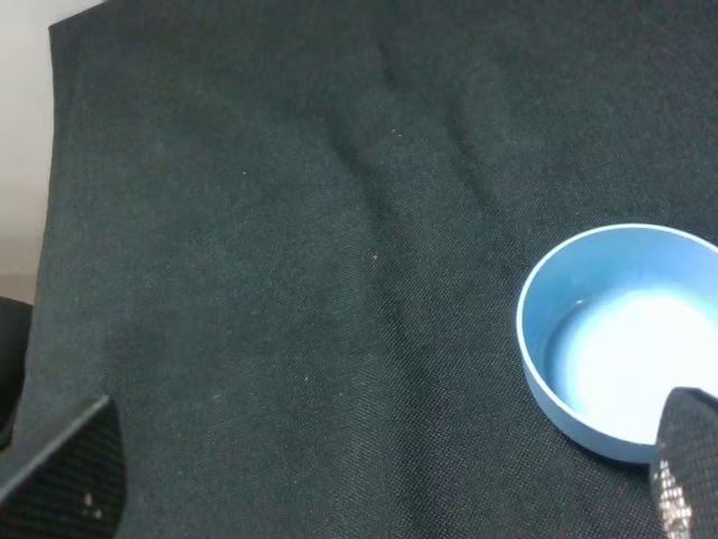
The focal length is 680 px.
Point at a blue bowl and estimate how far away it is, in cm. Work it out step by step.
Position in the image: (611, 336)
Edge pixels: (617, 226), (617, 460)
Size in the image = 460 − 226 = 234 px
Actual size ≈ 11.6 cm
Distance = focal length × actual size / size in the image = 680 × 11.6 / 234 = 33.7 cm
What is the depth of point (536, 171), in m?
0.449
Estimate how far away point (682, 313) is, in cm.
36.9
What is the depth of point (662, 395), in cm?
35.3
